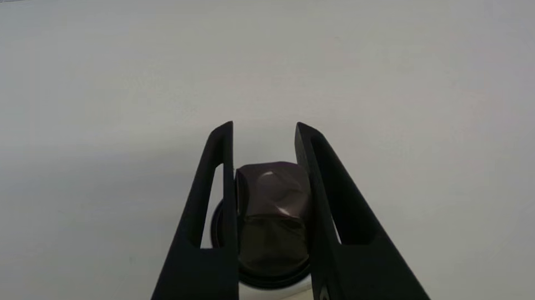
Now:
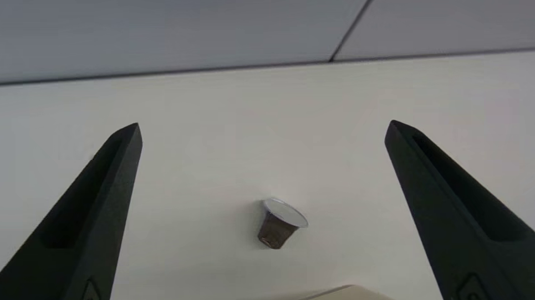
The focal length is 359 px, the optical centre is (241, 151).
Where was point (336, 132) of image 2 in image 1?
[318, 75]
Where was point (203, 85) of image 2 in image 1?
[127, 11]
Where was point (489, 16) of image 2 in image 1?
out of view
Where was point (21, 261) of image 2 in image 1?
on the gripper
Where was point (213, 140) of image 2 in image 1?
[145, 93]
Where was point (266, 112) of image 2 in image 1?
[221, 49]
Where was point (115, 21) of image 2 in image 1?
out of view
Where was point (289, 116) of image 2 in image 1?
[252, 54]
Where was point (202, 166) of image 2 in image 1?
[132, 129]
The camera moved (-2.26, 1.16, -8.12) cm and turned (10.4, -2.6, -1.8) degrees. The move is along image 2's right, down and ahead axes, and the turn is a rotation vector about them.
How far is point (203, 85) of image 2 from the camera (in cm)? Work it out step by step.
Same point in image 1: (127, 11)
Lens distortion: small
Corrected for the turn = (127, 11) rotated by (-10.4, 2.6, 1.8) degrees = (153, 80)
Disparity in x = 153 - 203 = -50 px
Pixels from centre = 153 - 241 = -88 px
Depth = (focal length * move right - pixels from centre * move ahead) / disparity = (359 * (-2.26) - (-88) * (-8.12)) / (-50) = (-811.34 - 714.56) / (-50) = -1525.9 / (-50) = 30.5 cm
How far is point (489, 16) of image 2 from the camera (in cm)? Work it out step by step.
Same point in image 1: out of view, so can't triangulate
Depth: about 26.4 cm
